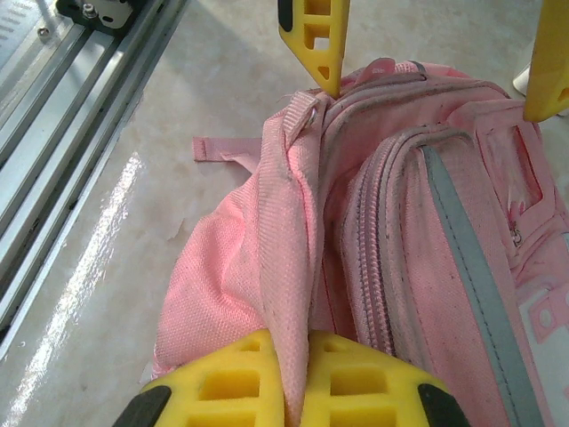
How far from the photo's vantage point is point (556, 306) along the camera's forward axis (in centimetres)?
24.5

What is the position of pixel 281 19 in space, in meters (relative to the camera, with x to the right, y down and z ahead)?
(-0.001, -0.081, 0.142)

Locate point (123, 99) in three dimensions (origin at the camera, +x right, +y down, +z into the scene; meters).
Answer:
(-0.158, -0.115, 0.339)

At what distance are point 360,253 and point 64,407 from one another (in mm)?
257

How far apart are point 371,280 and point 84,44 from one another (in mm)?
390

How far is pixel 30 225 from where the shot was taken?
284 mm

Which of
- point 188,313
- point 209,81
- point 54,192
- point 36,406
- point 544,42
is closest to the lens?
point 188,313

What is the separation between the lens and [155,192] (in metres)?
0.31

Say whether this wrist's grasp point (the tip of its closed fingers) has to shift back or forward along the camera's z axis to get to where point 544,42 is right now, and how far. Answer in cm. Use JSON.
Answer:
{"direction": "forward", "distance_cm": 5.1}

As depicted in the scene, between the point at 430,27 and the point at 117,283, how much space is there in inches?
19.31

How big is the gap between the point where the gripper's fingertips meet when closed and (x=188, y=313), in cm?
3.0

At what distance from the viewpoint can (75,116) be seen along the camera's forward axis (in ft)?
1.06

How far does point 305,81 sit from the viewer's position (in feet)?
1.28

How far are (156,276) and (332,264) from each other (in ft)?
0.71

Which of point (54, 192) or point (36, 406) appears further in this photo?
point (54, 192)

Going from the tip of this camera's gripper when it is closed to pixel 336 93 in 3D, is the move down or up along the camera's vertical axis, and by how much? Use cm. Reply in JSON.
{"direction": "up", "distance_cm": 8.9}

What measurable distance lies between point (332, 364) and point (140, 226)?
0.26m

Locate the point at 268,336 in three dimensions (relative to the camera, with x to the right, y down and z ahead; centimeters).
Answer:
(-0.4, 2.9, 8.5)

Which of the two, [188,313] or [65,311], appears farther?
[65,311]

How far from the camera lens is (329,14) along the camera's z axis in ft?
0.46

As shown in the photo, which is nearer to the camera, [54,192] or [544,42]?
[544,42]

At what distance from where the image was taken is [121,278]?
0.919 feet

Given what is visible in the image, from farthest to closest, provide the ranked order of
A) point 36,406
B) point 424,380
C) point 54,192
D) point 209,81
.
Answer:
1. point 209,81
2. point 54,192
3. point 36,406
4. point 424,380

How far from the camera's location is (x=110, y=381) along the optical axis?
0.834 ft

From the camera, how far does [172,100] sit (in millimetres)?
347

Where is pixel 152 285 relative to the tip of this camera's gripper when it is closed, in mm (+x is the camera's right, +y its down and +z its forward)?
(-108, 20, 190)

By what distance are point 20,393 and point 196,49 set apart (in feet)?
1.13
